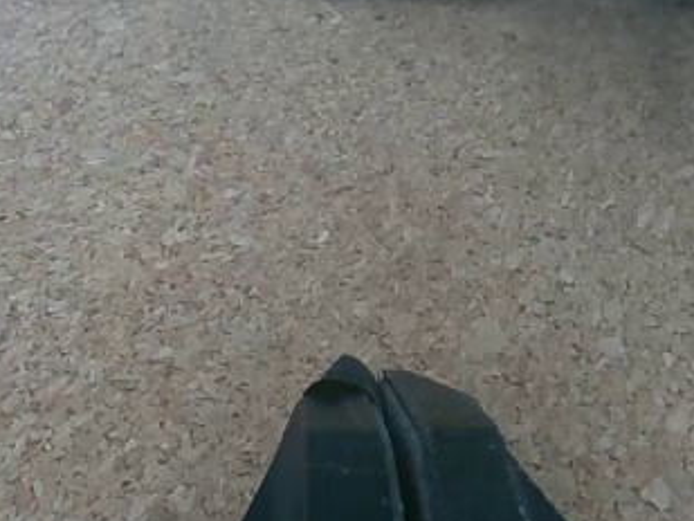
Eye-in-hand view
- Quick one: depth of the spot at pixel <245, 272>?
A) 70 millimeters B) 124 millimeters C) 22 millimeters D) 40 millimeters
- B
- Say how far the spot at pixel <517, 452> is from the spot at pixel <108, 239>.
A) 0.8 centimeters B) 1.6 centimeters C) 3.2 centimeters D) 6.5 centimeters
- D
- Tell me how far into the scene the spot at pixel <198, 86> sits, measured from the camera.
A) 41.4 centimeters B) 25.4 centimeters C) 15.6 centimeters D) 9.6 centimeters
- C
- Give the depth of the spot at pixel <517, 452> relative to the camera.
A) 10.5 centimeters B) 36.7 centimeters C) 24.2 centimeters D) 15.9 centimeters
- A
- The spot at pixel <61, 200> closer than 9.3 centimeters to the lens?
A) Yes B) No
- B
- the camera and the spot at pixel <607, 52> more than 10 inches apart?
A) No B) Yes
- A
